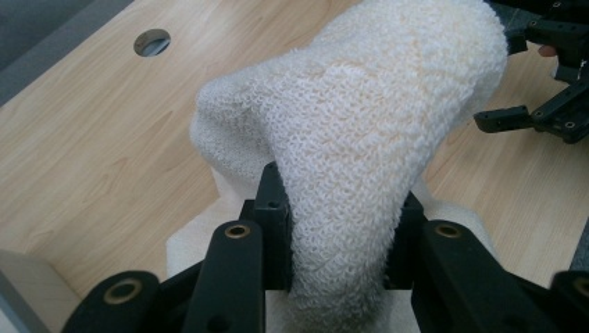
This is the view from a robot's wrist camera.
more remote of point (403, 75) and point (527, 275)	point (527, 275)
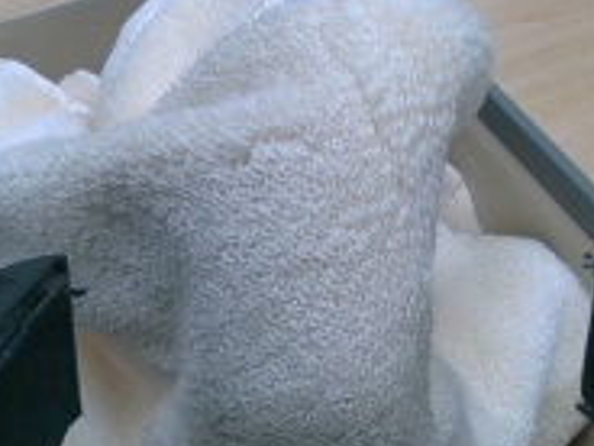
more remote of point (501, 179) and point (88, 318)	point (501, 179)
